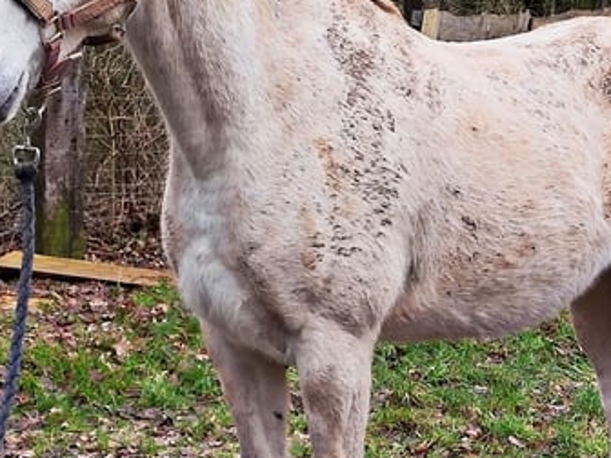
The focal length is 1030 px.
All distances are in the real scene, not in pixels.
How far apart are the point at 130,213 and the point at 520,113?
4423 millimetres

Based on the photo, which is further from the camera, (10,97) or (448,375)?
(448,375)

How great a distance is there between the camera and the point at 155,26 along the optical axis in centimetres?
252

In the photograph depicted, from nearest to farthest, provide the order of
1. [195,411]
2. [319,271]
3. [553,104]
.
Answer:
[319,271]
[553,104]
[195,411]

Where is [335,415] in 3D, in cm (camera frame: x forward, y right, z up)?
(270, 8, -49)

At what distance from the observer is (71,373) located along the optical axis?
516cm

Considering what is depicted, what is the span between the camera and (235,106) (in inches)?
102

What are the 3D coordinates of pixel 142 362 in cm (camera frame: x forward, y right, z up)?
(536, -83, -69)

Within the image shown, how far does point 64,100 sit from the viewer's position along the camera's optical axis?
6410 mm

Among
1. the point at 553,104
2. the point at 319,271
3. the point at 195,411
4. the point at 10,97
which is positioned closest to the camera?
the point at 10,97

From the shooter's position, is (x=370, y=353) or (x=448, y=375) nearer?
(x=370, y=353)

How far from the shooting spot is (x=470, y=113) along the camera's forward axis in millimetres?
2944

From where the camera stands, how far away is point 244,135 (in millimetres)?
2582

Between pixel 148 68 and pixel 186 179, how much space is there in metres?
0.30

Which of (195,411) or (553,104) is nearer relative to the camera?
(553,104)

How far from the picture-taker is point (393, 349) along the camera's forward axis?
572cm

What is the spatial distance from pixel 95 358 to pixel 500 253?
2.94m

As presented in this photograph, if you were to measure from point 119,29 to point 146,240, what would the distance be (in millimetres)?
4738

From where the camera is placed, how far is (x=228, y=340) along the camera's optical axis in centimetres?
284

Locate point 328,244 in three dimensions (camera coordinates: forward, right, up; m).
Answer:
(2.59, 0.06, -0.04)

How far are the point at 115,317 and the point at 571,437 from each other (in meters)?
2.58

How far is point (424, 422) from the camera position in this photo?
16.0 feet

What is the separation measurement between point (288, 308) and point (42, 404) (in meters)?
2.66
